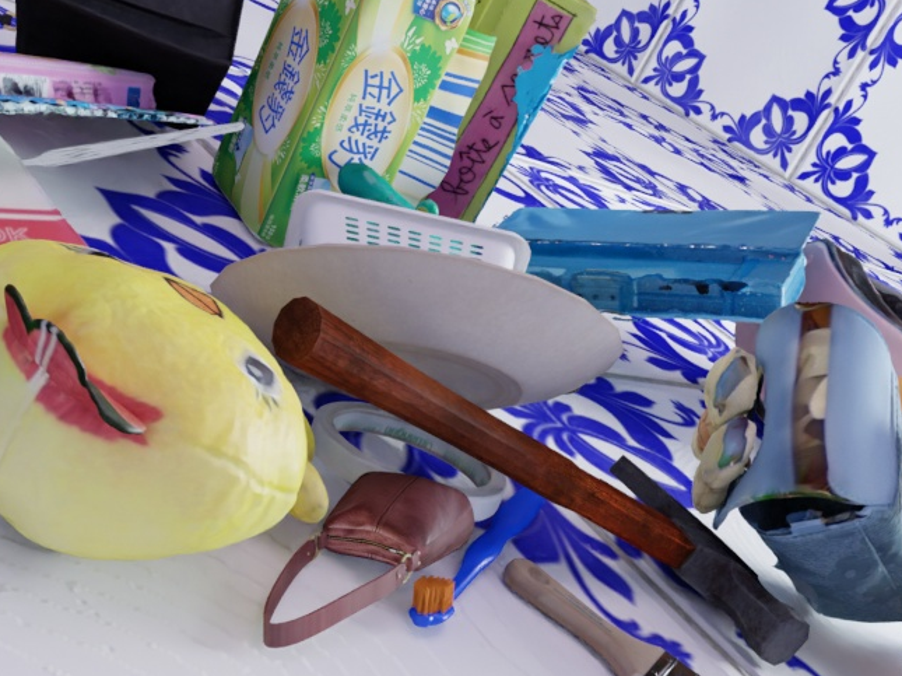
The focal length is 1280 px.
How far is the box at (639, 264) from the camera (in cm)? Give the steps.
Edge pixels: (497, 227), (811, 231)
Physical span ≈ 21.4 cm
Span in pixels = √((811 - 497)² + (231 - 227)²) = 314 px
Depth = focal length × physical span / span in pixels = 1280 × 21.4 / 314 = 87.2 cm
